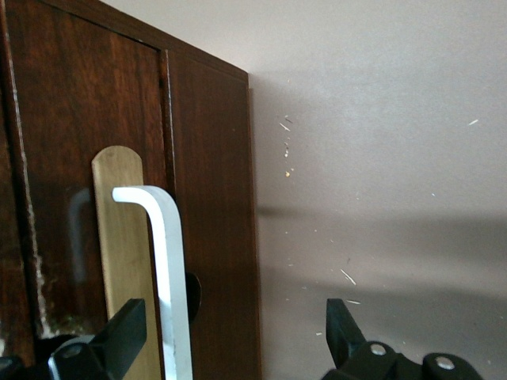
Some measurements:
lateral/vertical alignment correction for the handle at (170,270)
Approximately 3.0 cm left and 2.7 cm up.
